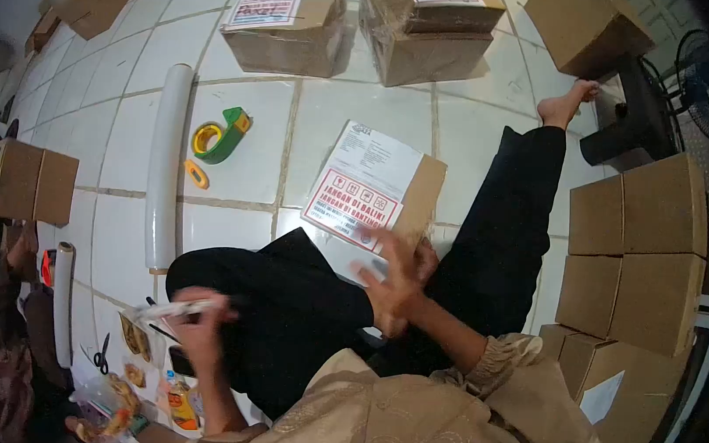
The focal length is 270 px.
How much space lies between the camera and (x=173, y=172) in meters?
0.51

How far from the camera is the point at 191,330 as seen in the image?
253 mm

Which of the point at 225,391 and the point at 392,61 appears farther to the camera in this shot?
the point at 392,61

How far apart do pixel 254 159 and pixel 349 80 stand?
0.28 metres

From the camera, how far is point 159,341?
0.49 meters

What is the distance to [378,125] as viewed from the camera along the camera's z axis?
0.56 metres

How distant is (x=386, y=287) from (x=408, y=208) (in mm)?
174

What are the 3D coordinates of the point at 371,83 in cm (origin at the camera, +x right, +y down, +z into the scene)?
(4.3, -31.9, 56.7)

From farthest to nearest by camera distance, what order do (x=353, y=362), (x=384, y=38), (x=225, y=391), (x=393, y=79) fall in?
(x=393, y=79), (x=384, y=38), (x=353, y=362), (x=225, y=391)

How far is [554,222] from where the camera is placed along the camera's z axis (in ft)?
1.75

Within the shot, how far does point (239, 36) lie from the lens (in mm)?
423

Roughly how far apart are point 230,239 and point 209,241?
0.226 ft

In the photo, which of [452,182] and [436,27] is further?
[452,182]

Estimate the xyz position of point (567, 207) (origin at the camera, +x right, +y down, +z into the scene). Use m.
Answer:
(0.574, -0.034, 0.559)

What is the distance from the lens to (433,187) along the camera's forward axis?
46.3cm

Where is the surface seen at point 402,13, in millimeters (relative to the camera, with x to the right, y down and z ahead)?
(87, -348, 350)

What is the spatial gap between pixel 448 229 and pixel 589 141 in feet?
1.77

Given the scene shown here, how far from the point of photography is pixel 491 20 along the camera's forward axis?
0.36m

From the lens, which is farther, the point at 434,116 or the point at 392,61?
the point at 434,116

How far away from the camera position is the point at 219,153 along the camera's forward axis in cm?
52.2

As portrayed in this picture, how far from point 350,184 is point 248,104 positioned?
33.2cm

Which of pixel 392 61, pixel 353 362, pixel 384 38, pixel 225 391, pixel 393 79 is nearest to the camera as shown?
pixel 225 391

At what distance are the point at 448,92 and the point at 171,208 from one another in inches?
27.55
